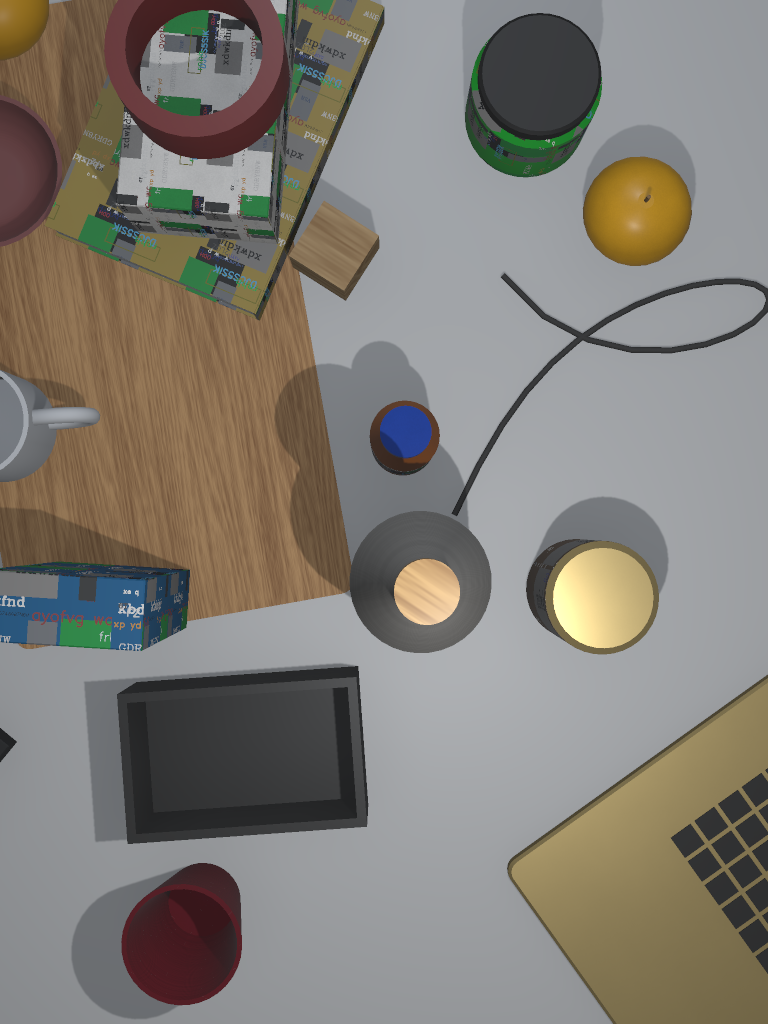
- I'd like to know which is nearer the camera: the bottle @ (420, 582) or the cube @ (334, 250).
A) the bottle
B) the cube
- A
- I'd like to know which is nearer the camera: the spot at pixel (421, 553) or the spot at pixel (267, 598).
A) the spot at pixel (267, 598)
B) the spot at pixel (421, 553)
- B
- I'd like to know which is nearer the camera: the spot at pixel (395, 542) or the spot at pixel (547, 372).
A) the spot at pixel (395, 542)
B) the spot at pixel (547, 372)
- A
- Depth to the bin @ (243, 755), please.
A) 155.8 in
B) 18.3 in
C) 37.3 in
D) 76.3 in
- C
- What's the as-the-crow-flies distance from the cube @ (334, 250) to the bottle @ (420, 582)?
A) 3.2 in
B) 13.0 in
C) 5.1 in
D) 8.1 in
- B
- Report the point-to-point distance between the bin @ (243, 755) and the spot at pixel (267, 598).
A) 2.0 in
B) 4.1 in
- B
